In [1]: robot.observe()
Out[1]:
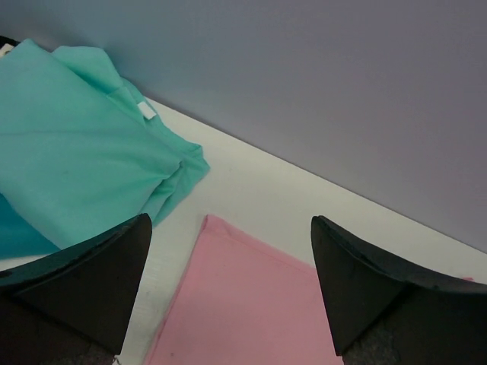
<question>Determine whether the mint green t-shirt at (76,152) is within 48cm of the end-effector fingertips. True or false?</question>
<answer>True.</answer>
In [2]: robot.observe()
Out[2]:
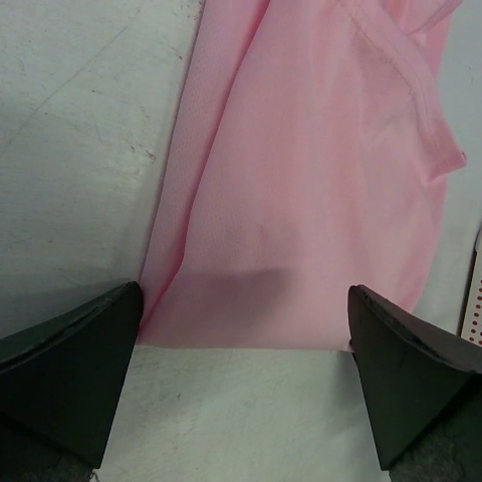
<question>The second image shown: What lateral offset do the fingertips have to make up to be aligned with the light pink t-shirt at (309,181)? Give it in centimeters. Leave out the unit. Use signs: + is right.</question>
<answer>+2.9</answer>
